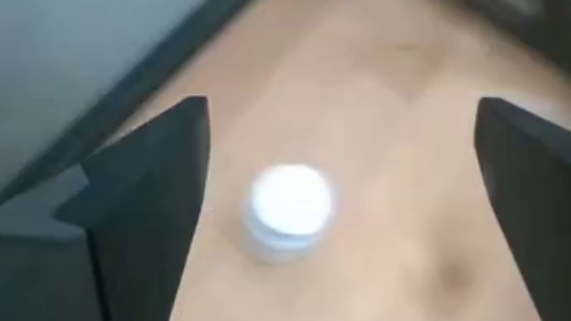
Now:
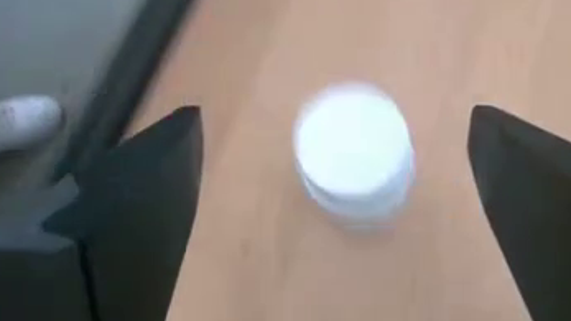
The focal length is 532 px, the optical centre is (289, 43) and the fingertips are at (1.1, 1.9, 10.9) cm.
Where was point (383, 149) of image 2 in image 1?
[313, 211]
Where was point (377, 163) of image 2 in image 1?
[308, 218]
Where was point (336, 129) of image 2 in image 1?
[290, 191]
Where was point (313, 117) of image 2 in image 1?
[271, 175]
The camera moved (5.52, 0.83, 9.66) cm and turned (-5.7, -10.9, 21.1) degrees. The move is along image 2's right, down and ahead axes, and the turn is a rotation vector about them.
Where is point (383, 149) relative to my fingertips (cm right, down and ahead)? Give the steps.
Same point in image 1: (313, 211)
Lens distortion: small
With the camera's turn undone = (313, 211) rotated by (5.7, 10.9, -21.1) degrees = (463, 122)
Shift in x = 463 - 383 = 80 px
Pixels from centre = 463 - 289 = 174 px
Depth = (focal length * move right - pixels from centre * move ahead) / shift = (532 * 5.52 - 174 * 9.66) / 80 = (2936.64 - 1680.84) / 80 = 1255.8 / 80 = 15.7 cm
Right of the camera = (x - centre x) * depth / focal length = (383 - 289) * 15.7 / 532 = 2.8 cm
Down from the camera = (y - centre y) * depth / focal length = (149 - 43) * 15.7 / 532 = 3.1 cm
Offset = (right, down, depth) - fingertips = (2.8, 3.1, 15.7) - (1.1, 1.9, 10.9) = (1.7, 1.2, 4.8) cm
Between the fingers? no
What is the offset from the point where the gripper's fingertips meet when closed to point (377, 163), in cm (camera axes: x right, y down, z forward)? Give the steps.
Same point in image 1: (308, 218)
Lens distortion: small
With the camera's turn undone = (308, 218) rotated by (5.7, 10.9, -21.1) degrees = (461, 130)
Shift in x = 461 - 377 = 84 px
Pixels from centre = 461 - 289 = 172 px
Depth = (focal length * move right - pixels from centre * move ahead) / shift = (532 * 5.52 - 172 * 9.66) / 84 = (2936.64 - 1661.52) / 84 = 1275.12 / 84 = 15.2 cm
Right of the camera = (x - centre x) * depth / focal length = (377 - 289) * 15.2 / 532 = 2.5 cm
Down from the camera = (y - centre y) * depth / focal length = (163 - 43) * 15.2 / 532 = 3.4 cm
Offset = (right, down, depth) - fingertips = (2.5, 3.4, 15.2) - (1.1, 1.9, 10.9) = (1.4, 1.5, 4.3) cm
Between the fingers? no
